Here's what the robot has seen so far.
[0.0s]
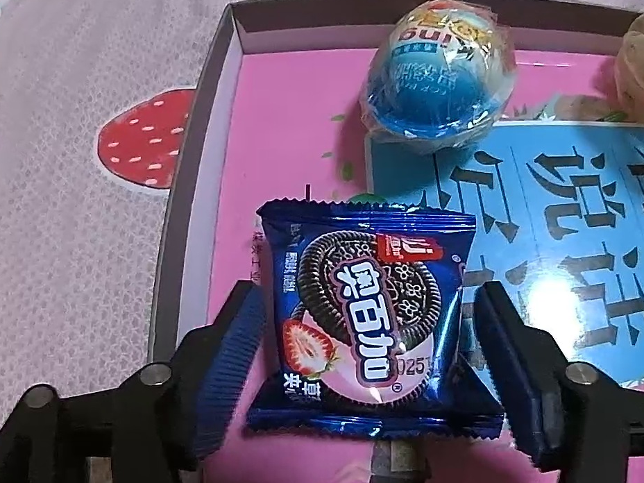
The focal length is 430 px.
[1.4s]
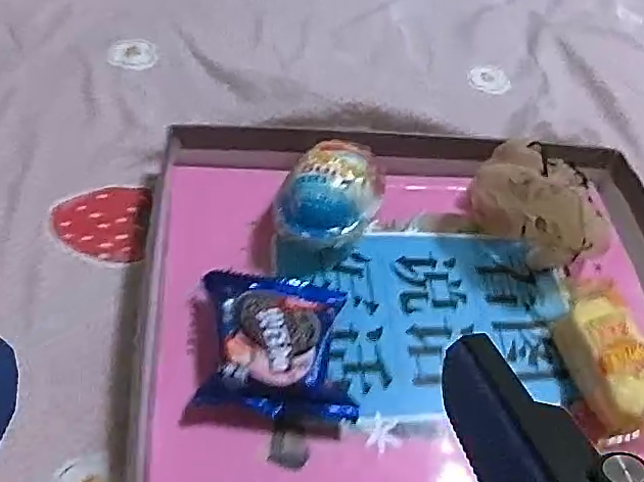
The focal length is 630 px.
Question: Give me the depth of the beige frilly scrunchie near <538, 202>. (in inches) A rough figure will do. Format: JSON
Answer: {"estimate_in": 12}

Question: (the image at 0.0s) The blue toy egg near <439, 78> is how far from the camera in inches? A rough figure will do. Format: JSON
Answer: {"estimate_in": 5}

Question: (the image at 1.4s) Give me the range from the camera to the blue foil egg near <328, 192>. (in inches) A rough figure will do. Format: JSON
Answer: {"estimate_in": 12}

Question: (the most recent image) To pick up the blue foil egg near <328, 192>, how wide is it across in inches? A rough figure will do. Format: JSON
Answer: {"estimate_in": 2}

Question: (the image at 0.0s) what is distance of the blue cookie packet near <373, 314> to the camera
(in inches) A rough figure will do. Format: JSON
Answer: {"estimate_in": 4}

